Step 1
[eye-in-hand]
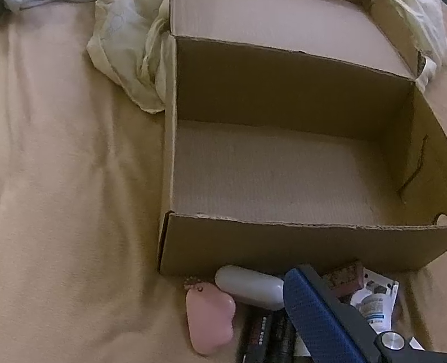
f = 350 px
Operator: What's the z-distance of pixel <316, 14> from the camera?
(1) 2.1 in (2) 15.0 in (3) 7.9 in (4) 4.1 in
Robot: 2
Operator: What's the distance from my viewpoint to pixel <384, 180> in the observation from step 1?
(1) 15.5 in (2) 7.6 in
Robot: 1
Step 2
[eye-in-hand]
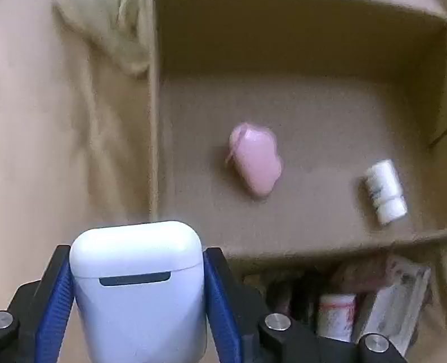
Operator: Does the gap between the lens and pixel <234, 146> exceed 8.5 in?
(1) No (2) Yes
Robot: 2
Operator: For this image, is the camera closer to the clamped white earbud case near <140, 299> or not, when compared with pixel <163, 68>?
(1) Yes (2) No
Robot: 1
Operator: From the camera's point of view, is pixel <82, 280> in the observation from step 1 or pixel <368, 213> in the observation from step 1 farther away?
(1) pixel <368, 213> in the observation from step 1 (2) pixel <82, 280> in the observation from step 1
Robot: 1
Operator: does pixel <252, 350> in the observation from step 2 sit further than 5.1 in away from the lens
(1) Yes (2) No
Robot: 2
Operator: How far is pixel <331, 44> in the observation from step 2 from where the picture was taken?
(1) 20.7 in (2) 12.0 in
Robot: 2
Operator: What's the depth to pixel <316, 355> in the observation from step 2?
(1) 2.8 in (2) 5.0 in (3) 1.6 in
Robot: 1
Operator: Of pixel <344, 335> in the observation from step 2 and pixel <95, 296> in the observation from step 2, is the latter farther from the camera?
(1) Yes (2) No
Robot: 2
